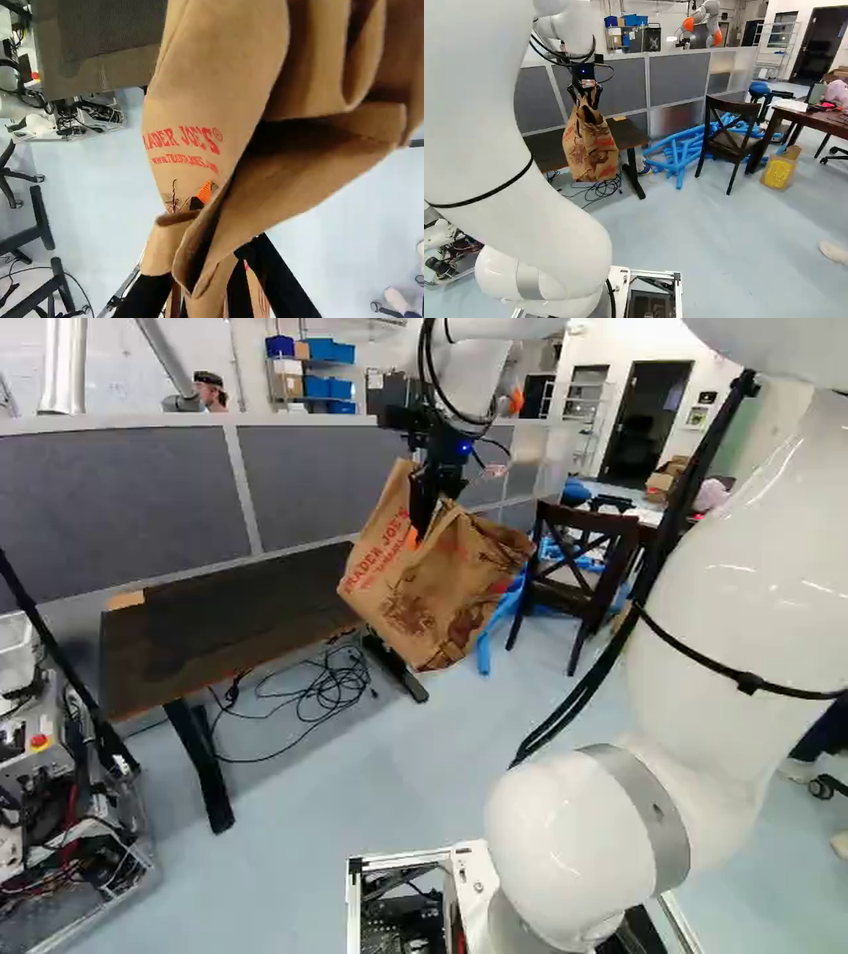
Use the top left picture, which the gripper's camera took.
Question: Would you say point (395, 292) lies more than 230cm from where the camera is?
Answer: No

